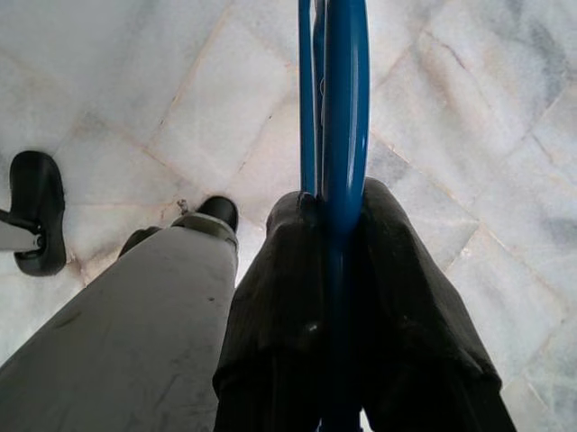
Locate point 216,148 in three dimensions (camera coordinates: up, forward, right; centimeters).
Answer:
(10.4, 60.8, -12.0)

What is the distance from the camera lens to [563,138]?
0.697 m

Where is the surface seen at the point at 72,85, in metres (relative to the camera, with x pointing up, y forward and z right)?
(0.197, 0.573, -0.340)

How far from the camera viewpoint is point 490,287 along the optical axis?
2.347ft

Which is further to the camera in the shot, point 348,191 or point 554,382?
point 554,382

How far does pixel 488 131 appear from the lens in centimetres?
67.3

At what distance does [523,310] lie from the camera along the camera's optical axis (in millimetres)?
733

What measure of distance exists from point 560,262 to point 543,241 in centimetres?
6.2

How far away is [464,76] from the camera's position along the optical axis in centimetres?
65.5

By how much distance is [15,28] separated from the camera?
55.5cm

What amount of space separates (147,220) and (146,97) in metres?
0.200

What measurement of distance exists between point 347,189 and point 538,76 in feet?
2.604

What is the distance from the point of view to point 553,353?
2.484 ft

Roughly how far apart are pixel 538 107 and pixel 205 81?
2.005ft

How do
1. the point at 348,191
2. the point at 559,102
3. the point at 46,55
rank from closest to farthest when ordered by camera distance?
the point at 348,191
the point at 46,55
the point at 559,102

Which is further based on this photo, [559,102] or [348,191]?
[559,102]

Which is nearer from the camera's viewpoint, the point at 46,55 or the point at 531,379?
the point at 46,55

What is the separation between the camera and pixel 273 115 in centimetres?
61.3

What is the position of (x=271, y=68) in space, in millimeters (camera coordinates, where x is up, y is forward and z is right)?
(235, 604, -28)

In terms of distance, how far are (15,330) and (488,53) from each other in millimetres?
944

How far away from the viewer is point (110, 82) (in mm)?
578

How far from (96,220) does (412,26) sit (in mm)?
629

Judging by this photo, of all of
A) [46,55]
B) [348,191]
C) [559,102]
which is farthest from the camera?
[559,102]
